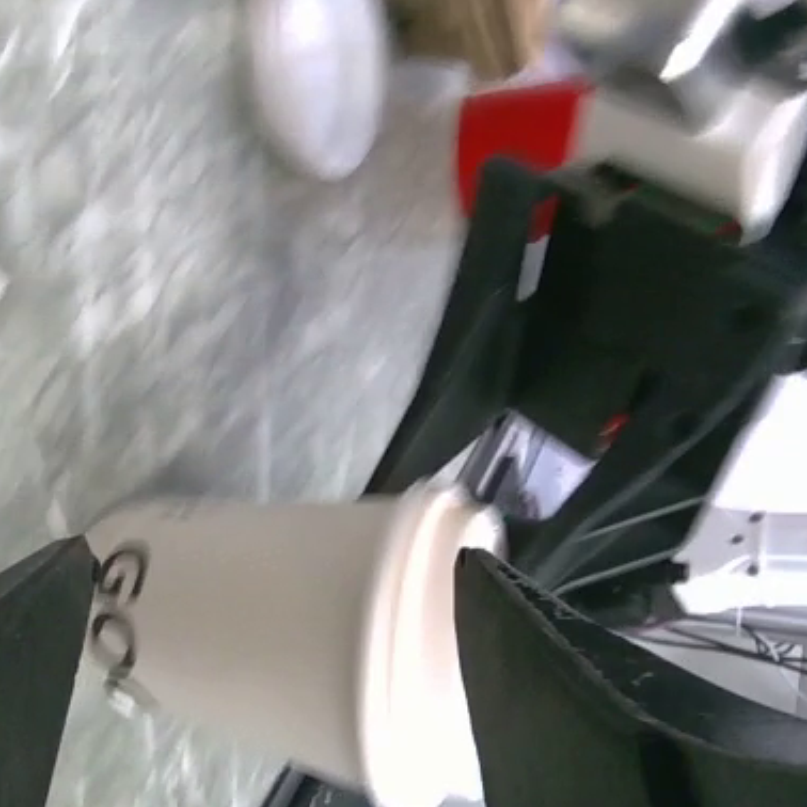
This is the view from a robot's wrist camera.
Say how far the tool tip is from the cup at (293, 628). Estimated at 65 mm.
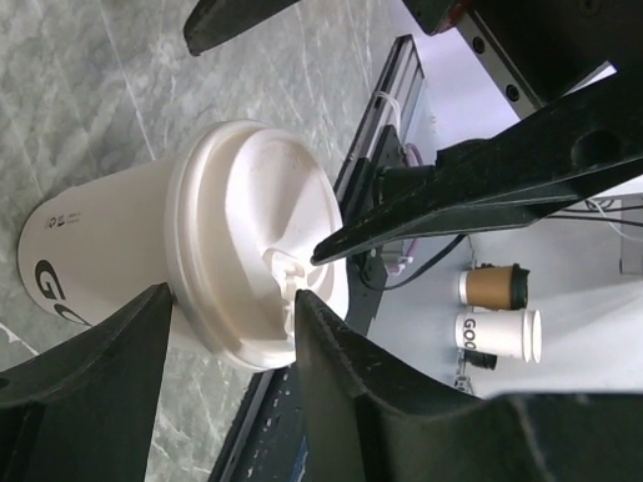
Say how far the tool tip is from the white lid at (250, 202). Estimated at 30 mm.
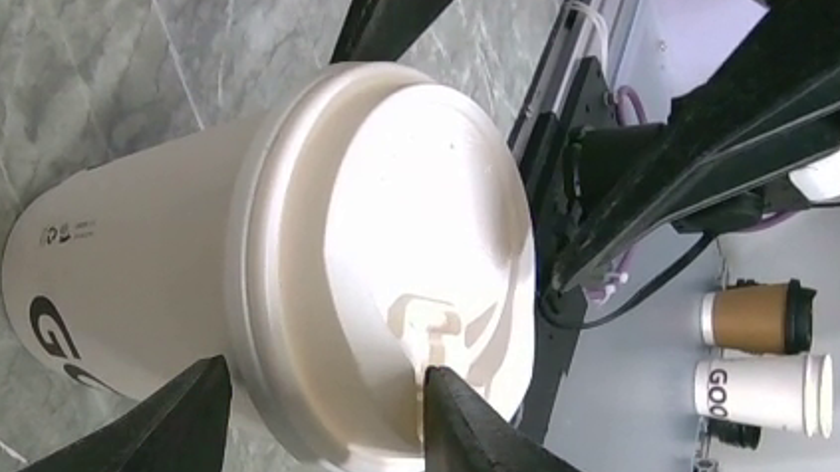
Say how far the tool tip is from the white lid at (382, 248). Estimated at 28 mm.
